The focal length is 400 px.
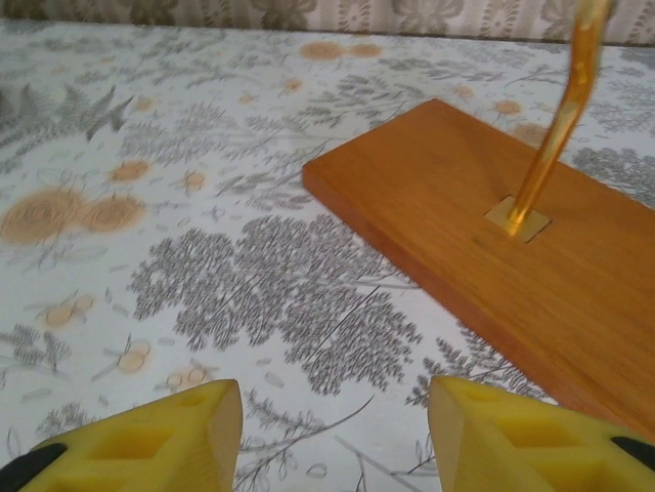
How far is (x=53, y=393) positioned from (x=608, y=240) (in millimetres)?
262

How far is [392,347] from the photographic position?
17.7cm

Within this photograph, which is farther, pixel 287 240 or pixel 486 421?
pixel 287 240

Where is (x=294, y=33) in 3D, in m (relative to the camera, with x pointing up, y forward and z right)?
(0.211, 0.395, -0.036)

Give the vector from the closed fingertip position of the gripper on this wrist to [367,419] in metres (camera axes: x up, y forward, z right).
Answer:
(-0.033, 0.064, 0.014)

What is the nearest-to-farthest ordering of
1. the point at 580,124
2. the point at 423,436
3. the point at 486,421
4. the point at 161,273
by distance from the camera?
the point at 486,421 < the point at 423,436 < the point at 161,273 < the point at 580,124

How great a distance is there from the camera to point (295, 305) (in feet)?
0.626

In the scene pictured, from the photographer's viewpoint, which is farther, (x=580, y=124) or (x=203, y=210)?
(x=580, y=124)

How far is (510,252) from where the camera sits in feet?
0.629

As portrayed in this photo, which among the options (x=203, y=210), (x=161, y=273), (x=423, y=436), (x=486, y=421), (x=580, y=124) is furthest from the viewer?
(x=580, y=124)

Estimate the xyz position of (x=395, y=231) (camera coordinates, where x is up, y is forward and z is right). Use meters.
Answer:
(0.007, 0.202, 0.033)

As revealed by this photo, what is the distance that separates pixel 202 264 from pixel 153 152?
110 mm

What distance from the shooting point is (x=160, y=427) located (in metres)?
0.070

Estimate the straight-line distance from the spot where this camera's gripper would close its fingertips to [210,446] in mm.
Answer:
31

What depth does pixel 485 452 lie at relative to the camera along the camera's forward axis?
2.44 inches

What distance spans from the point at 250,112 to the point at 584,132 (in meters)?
0.245

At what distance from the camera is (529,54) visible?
366mm

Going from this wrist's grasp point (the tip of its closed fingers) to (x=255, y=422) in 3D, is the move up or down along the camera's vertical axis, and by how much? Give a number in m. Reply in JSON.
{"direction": "down", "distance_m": 0.034}

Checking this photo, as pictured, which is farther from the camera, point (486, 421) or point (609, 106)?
point (609, 106)

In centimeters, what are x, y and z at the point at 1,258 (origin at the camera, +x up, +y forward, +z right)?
(-0.7, 20.9, -17.4)

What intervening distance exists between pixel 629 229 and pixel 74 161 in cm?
33.2

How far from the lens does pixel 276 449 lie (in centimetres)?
15.0

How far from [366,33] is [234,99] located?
17.5 centimetres

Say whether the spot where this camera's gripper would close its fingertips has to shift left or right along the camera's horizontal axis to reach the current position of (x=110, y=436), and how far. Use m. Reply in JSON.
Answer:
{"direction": "left", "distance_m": 0.039}

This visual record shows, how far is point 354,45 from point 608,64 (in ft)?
0.751

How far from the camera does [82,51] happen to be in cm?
37.0

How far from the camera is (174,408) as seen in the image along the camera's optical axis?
7.6 cm
